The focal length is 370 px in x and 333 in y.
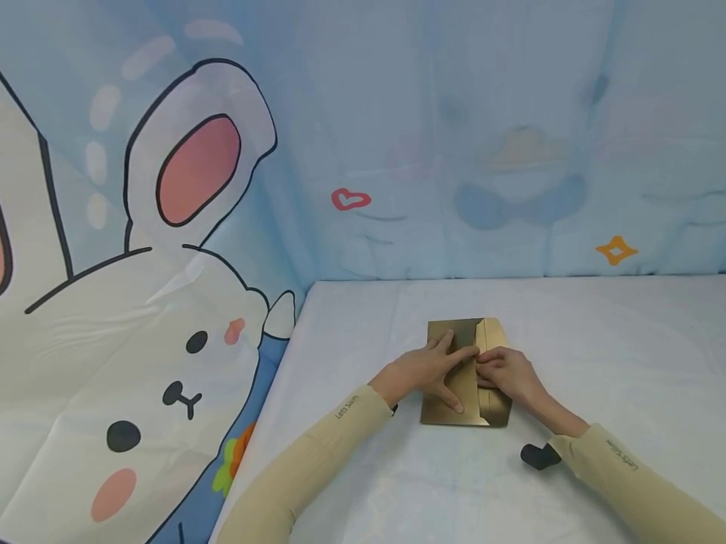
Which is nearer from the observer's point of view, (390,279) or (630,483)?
(630,483)

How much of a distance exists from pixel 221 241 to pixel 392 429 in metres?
0.44

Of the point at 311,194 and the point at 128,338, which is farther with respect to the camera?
the point at 311,194

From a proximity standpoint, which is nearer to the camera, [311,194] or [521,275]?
[311,194]

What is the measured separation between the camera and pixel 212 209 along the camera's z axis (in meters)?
0.56

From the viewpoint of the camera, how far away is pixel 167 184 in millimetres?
516

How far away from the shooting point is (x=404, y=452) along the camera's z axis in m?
0.58

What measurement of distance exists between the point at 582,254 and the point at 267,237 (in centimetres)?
60.5

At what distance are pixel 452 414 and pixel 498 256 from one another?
35.1 cm

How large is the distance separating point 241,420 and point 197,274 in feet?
0.97

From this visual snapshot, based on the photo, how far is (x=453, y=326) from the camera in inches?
28.41

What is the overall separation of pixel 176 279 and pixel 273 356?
0.31m

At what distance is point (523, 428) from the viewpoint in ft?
1.85

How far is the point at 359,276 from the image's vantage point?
2.880 ft

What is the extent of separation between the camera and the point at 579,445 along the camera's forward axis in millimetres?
434

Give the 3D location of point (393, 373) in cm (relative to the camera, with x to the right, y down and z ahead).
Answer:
(4.5, 16.4, 53.5)

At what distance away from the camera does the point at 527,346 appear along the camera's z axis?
675mm

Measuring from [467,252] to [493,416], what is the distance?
0.34 meters

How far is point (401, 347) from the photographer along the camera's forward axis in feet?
2.33

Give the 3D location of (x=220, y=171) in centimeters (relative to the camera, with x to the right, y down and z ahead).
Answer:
(-20.7, -16.3, 55.8)

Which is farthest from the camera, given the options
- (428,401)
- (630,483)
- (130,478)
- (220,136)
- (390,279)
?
(390,279)

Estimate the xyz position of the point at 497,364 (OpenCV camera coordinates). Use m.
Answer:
(0.227, 0.173, 0.611)

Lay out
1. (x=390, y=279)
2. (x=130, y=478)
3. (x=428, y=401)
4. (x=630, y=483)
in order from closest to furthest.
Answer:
(x=630, y=483) → (x=130, y=478) → (x=428, y=401) → (x=390, y=279)
